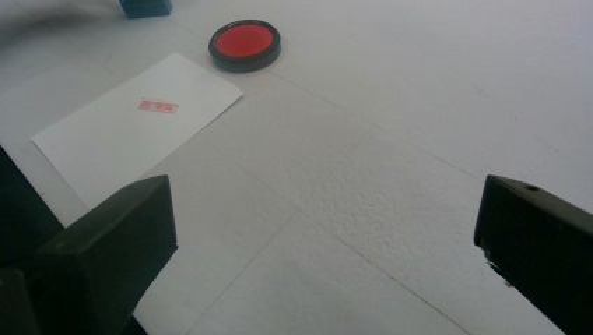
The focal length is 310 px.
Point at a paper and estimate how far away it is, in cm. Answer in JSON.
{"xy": [104, 145], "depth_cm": 24.1}
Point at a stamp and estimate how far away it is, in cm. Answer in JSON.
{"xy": [151, 105], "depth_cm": 26.4}
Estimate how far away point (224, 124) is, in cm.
24.6
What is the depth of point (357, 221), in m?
0.191
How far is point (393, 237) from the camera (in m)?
0.183
